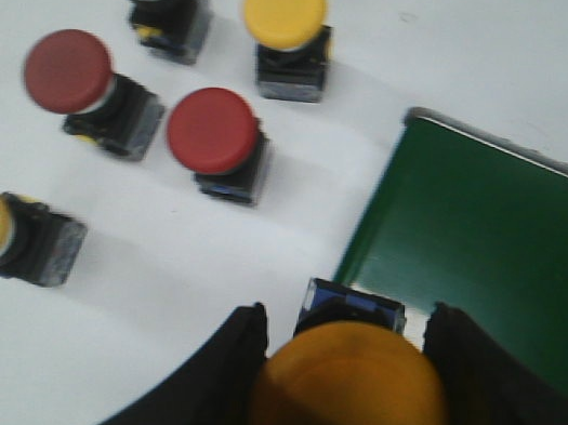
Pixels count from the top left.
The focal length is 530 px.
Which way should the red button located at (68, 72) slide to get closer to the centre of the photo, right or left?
Right.
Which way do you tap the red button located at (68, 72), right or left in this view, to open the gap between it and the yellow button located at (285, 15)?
Left.
